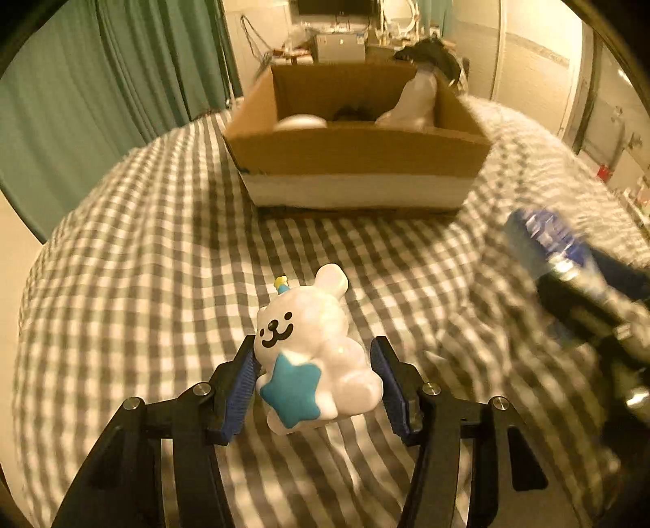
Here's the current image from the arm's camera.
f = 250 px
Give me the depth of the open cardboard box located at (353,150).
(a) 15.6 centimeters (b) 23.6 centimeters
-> (a) 15.6 centimeters
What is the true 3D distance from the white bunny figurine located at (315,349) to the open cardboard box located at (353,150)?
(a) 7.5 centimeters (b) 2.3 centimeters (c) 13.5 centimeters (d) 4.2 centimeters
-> (c) 13.5 centimeters
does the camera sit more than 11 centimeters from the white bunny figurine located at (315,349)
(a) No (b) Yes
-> (a) No
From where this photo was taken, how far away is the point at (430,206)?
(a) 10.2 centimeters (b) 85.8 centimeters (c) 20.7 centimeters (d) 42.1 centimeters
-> (c) 20.7 centimeters
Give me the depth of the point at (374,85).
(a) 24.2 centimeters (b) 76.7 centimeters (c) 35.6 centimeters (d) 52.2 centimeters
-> (a) 24.2 centimeters
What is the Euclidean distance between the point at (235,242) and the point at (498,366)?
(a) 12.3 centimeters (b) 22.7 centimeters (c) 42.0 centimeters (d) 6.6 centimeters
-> (b) 22.7 centimeters
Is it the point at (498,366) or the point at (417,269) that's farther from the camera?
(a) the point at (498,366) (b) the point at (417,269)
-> (b) the point at (417,269)
